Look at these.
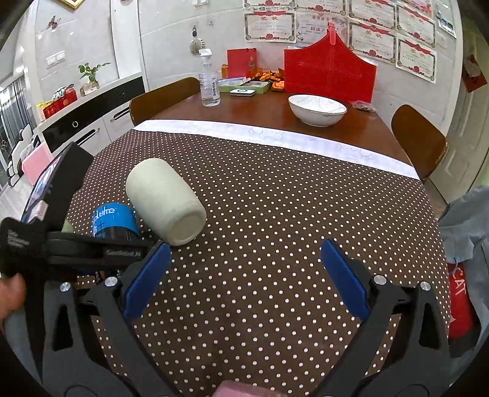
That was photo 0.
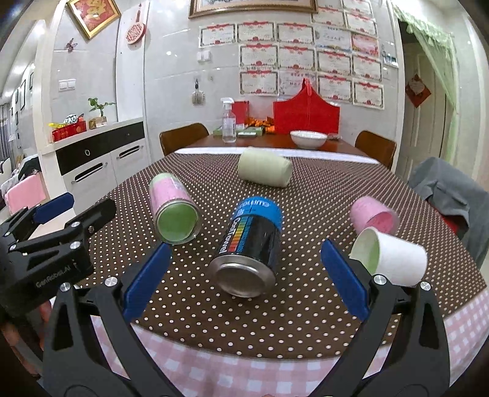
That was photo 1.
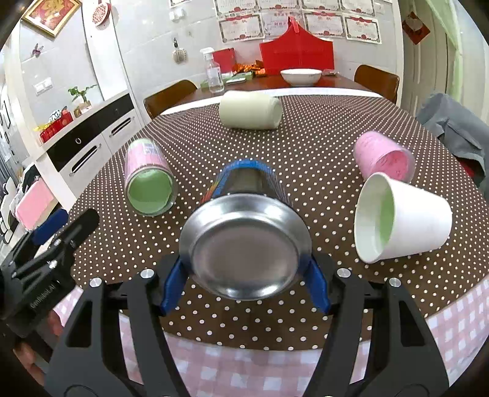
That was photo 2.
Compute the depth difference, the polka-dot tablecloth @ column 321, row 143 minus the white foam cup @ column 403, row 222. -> 193 millimetres
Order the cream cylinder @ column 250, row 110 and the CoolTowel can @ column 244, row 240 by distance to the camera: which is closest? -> the CoolTowel can
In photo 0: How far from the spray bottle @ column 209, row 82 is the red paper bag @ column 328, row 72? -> 484 millimetres
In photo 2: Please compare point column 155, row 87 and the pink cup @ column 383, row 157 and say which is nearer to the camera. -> the pink cup @ column 383, row 157
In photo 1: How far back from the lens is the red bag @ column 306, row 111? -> 1004 millimetres
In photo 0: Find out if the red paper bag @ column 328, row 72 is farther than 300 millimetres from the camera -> yes
